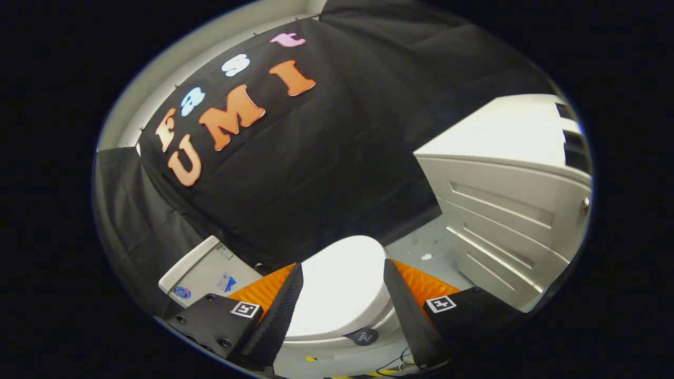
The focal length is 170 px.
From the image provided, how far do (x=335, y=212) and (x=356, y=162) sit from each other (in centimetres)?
42.0

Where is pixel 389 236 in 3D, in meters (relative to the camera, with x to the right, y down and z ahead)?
(0.389, 0.412, 1.294)

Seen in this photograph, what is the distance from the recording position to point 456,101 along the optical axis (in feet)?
2.307

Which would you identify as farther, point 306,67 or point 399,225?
point 399,225

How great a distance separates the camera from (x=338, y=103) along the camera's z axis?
3.102 feet

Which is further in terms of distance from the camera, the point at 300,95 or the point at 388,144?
the point at 388,144

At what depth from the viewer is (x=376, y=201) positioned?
120.6 cm

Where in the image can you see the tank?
(208, 273)

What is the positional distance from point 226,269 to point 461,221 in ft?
2.692

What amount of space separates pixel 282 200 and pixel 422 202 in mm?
1071

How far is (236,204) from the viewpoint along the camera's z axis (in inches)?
40.83

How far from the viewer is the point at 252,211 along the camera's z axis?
3.539 feet

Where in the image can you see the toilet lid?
(339, 284)

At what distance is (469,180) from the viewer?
0.241 m

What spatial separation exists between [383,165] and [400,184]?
21.9 cm

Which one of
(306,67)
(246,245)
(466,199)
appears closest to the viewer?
(466,199)

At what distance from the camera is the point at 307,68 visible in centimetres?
81.9

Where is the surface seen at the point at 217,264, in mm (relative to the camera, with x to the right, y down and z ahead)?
(-482, 321, 459)

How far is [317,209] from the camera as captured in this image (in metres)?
1.156
